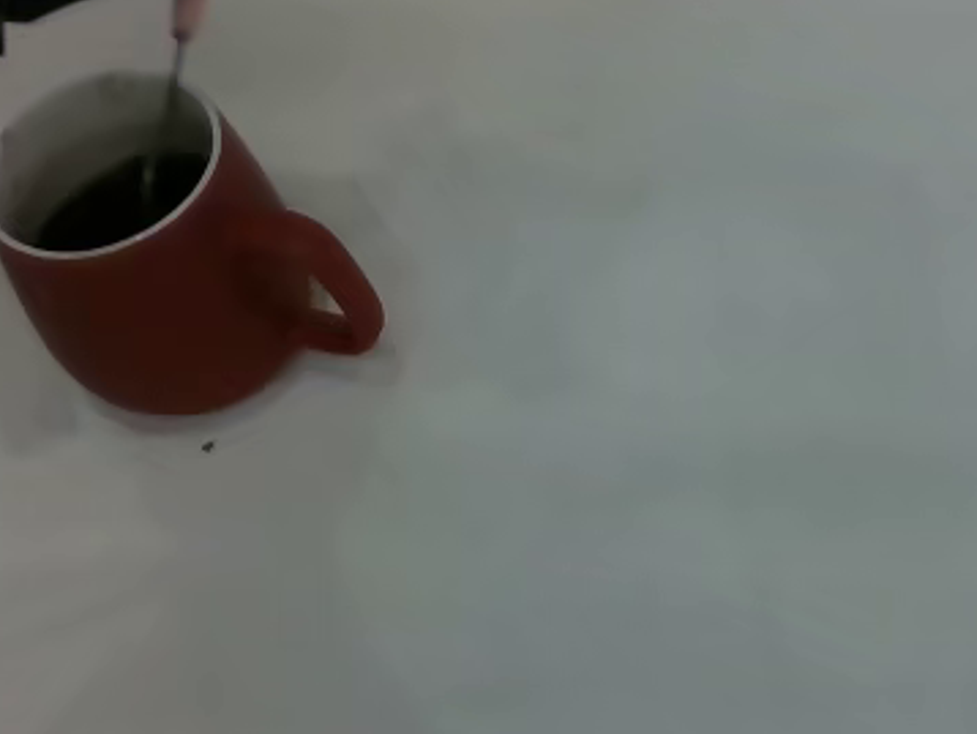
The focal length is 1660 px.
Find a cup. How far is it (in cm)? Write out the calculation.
Location: (184, 315)
Edges: (60, 358), (261, 170)
Size in the image = √((261 - 60)² + (358 - 170)²) = 275 px
Real size ≈ 9.5 cm
Depth = focal length × real size / size in the image = 1660 × 9.5 / 275 = 57.3 cm
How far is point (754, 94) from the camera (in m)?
0.648
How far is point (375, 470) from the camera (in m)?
0.572
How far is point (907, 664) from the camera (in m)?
0.521
